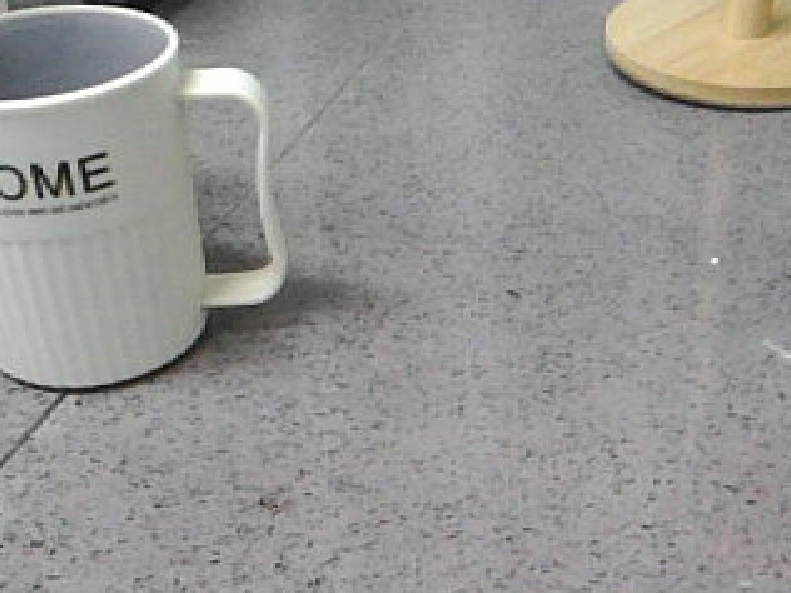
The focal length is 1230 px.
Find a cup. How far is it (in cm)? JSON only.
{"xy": [48, 108], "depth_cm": 33.0}
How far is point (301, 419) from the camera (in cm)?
37.6
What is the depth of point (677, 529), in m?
0.33
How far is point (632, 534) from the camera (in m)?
0.33
